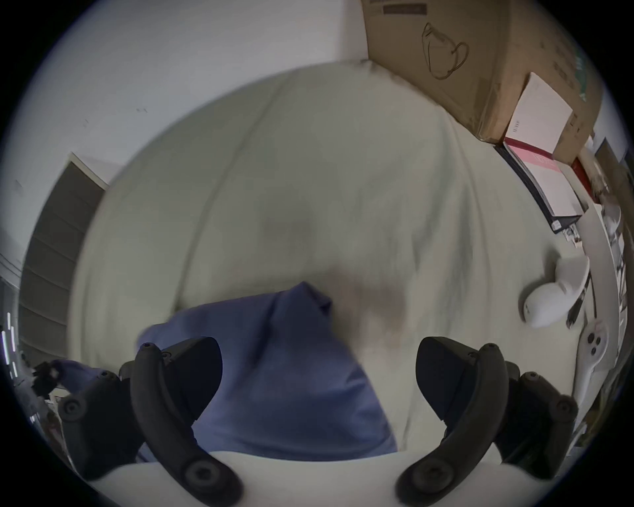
What's the distance from my viewpoint to point (232,324)? (in mm) Tell me briefly.
=> Around 133 millimetres.
Does the camera see point (183,218) at a greater distance than point (179,131)? True or false?
=> False
In this image, which is closer: point (396,353) or point (198,153)? Answer in a sentence.
=> Pretty sure it's point (396,353).
Depth estimate for point (413,250), please. (in mm) Tell me briefly.
=> 136 millimetres from the camera.
From where this photo was taken, how far away is point (356,179)? (in mm) Tell me briefly.
=> 173 millimetres, roughly.
how far apart point (183,218) and point (396,353)
(in mm) Tell me briefly.
=> About 268 millimetres.
